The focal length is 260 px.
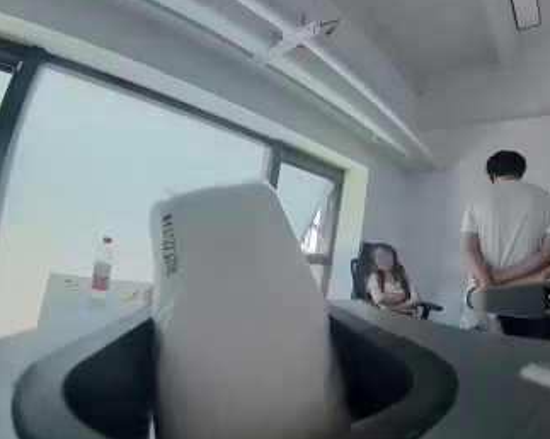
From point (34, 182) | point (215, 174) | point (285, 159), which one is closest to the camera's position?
point (34, 182)

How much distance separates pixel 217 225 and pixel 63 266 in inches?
60.37

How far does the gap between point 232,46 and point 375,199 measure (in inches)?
76.85

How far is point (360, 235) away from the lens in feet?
7.675

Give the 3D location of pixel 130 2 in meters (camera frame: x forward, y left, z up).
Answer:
(0.801, 0.649, 0.985)

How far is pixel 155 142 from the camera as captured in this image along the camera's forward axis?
4.568 feet

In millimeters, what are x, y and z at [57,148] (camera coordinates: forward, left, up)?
(1021, 1133, 336)

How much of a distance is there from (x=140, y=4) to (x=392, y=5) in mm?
2218

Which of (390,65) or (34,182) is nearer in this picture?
(34,182)

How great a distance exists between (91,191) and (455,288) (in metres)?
3.365

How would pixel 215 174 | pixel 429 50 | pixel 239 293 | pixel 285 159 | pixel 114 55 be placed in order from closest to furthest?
pixel 239 293
pixel 114 55
pixel 215 174
pixel 285 159
pixel 429 50

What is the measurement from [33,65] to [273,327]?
5.123 ft

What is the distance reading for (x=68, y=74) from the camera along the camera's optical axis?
0.966 meters

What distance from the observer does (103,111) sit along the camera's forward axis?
1153 millimetres

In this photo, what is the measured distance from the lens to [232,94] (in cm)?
130.7

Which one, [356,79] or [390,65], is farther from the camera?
[390,65]

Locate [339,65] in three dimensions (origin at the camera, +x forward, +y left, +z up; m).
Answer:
(1.157, -0.350, 0.774)

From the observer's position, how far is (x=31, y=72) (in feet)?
2.570

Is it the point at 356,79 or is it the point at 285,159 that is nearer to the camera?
the point at 356,79

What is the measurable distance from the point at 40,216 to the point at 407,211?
11.397 ft

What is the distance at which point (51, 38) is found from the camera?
70.6cm

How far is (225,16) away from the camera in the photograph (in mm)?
878

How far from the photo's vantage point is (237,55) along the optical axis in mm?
1215
